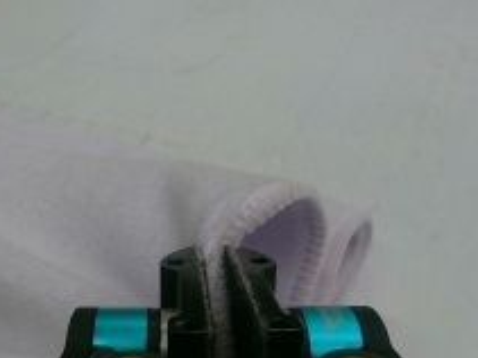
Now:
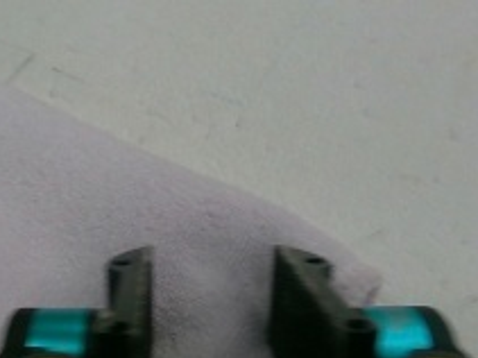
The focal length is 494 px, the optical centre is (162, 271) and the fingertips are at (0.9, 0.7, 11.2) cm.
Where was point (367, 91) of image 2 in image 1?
[361, 135]
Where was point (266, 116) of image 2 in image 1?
[299, 154]
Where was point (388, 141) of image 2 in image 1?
[376, 160]
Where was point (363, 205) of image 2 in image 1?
[364, 195]
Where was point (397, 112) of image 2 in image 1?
[380, 144]
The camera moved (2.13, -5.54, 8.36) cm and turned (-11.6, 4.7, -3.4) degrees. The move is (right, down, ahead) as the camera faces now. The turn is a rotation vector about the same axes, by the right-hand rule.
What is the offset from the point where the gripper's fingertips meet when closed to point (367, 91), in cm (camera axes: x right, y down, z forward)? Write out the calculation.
Match in image 1: (361, 135)
Lens distortion: small
With the camera's turn undone = (361, 135) rotated by (11.6, -4.7, 3.4) degrees = (340, 38)
Shift in y = 38 - 91 = -53 px
Pixels from centre = 38 - 271 = -233 px
Depth = (focal length × move down - pixels from centre × move ahead) / shift = (494 × (-5.54) - (-233) × 8.36) / (-53) = (-2736.76 - (-1947.88)) / (-53) = -788.88 / (-53) = 14.9 cm
Right of the camera = (x - centre x) × depth / focal length = (367 - 162) × 14.9 / 494 = 6.2 cm
Down from the camera = (y - centre y) × depth / focal length = (91 - 271) × 14.9 / 494 = -5.4 cm
Offset = (right, down, depth) - fingertips = (6.2, -5.4, 14.9) - (0.9, 0.7, 11.2) = (5.3, -6.1, 3.7) cm
Between the fingers? no
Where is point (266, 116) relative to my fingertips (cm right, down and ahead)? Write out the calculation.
Match in image 1: (299, 154)
Lens distortion: small
With the camera's turn undone = (299, 154) rotated by (11.6, -4.7, 3.4) degrees = (274, 53)
Shift in y = 53 - 116 = -63 px
Pixels from centre = 53 - 271 = -218 px
Depth = (focal length × move down - pixels from centre × move ahead) / shift = (494 × (-5.54) - (-218) × 8.36) / (-63) = (-2736.76 - (-1822.48)) / (-63) = -914.28 / (-63) = 14.5 cm
Right of the camera = (x - centre x) × depth / focal length = (266 - 162) × 14.5 / 494 = 3.1 cm
Down from the camera = (y - centre y) × depth / focal length = (116 - 271) × 14.5 / 494 = -4.5 cm
Offset = (right, down, depth) - fingertips = (3.1, -4.5, 14.5) - (0.9, 0.7, 11.2) = (2.2, -5.2, 3.3) cm
Between the fingers? no
